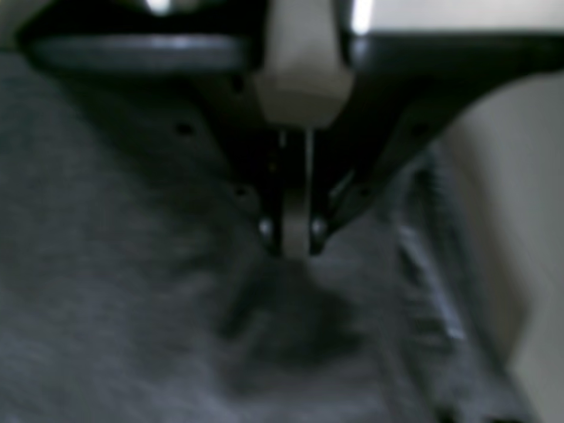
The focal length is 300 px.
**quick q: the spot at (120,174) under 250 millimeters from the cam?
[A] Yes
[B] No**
[A]

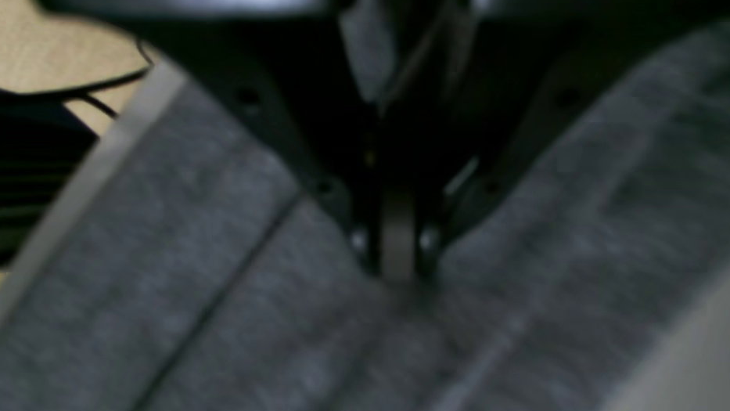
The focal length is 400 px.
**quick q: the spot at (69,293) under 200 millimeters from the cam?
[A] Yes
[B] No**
[A]

